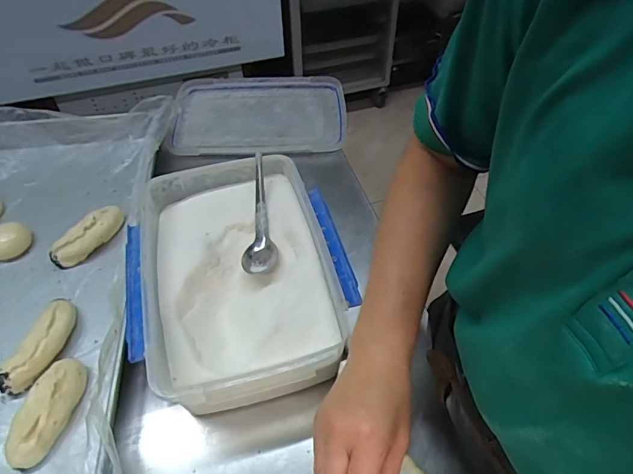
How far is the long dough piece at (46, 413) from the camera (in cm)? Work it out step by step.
Edges: (76, 359), (13, 468)
Physical size across the view: about 13.5 cm
Apparent size = sqrt((76 - 13)^2 + (468 - 359)^2) = 126 px
Focal length: about 440 px
Distance from the camera = focal length * physical size / apparent size = 440 * 13.5 / 126 = 47.1 cm
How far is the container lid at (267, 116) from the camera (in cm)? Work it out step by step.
Edges: (172, 119), (346, 115)
Physical size across the view: about 32.6 cm
Apparent size = sqrt((346 - 172)^2 + (119 - 115)^2) = 174 px
Distance from the camera = focal length * physical size / apparent size = 440 * 32.6 / 174 = 82.4 cm
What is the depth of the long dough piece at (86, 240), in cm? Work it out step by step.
Edges: (53, 262), (120, 209)
Physical size across the view: about 12.1 cm
Apparent size = sqrt((120 - 53)^2 + (262 - 209)^2) = 85 px
Distance from the camera = focal length * physical size / apparent size = 440 * 12.1 / 85 = 62.6 cm
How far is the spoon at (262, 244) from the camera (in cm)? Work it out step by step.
Edges: (260, 152), (259, 273)
Physical size across the view: about 15.6 cm
Apparent size = sqrt((260 - 259)^2 + (273 - 152)^2) = 121 px
Distance from the camera = focal length * physical size / apparent size = 440 * 15.6 / 121 = 56.7 cm
